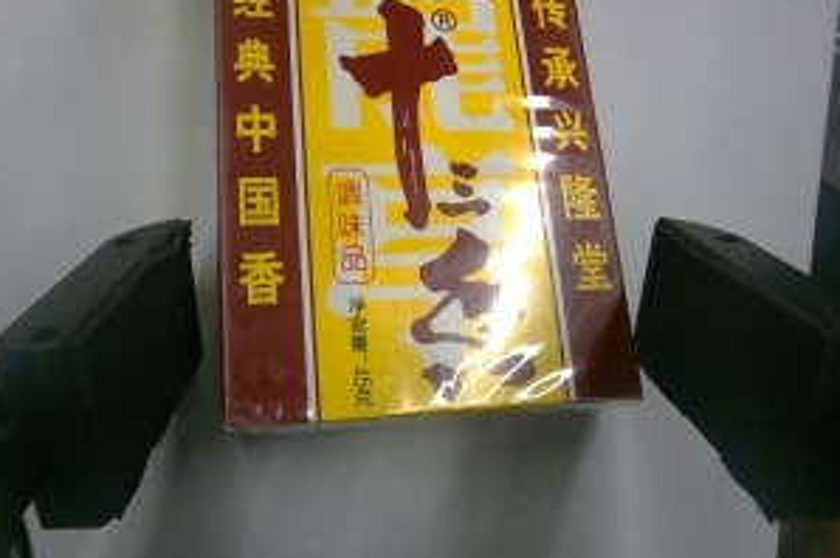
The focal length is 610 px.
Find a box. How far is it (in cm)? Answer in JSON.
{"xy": [418, 266], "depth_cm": 8.6}
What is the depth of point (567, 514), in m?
0.105
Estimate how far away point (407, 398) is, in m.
0.082
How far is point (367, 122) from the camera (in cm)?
9.0
